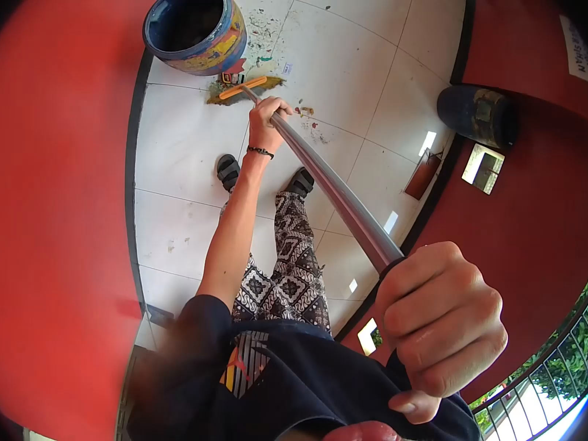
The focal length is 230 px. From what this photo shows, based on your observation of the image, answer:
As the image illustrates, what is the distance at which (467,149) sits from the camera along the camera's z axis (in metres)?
1.07

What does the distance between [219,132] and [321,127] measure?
51.0 cm

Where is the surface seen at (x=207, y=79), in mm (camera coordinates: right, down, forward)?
(-407, -668, 857)

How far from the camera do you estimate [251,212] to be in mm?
405

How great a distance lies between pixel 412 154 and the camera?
122.6 centimetres

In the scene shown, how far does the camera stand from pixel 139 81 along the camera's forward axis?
2.430 ft

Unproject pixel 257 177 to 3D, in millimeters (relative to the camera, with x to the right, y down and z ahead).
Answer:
(-66, -78, 399)

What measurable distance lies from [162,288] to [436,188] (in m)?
2.14

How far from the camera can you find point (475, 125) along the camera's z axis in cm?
78.5

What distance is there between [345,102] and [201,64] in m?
0.74

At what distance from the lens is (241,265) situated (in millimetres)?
389

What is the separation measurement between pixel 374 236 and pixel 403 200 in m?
1.40

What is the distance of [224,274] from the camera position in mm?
358

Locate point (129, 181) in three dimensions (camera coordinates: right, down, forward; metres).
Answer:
(-0.935, -0.225, 1.023)

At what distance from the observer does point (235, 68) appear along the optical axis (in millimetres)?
850

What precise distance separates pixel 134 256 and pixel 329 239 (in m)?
1.32

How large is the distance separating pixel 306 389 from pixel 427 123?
58.57 inches

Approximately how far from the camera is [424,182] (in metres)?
1.33
